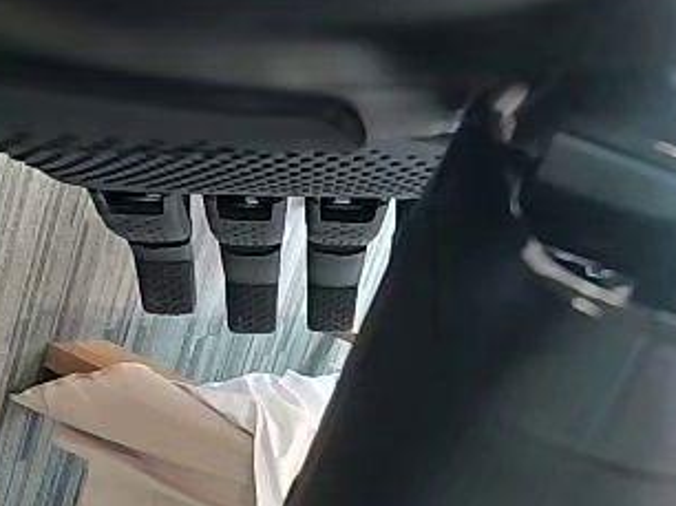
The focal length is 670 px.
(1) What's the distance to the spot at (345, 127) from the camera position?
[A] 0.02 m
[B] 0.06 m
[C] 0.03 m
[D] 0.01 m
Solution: [B] 0.06 m
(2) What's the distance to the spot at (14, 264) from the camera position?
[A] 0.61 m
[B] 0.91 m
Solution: [B] 0.91 m
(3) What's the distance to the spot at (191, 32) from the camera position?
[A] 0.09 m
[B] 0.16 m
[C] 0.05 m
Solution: [C] 0.05 m
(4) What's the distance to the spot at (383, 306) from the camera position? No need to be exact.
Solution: 0.07 m.
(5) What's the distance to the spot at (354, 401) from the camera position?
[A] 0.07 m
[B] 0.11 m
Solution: [A] 0.07 m
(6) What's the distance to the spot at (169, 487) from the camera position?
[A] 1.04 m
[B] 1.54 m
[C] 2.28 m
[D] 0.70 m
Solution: [A] 1.04 m
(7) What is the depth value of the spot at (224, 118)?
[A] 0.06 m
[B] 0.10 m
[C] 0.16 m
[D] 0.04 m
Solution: [A] 0.06 m
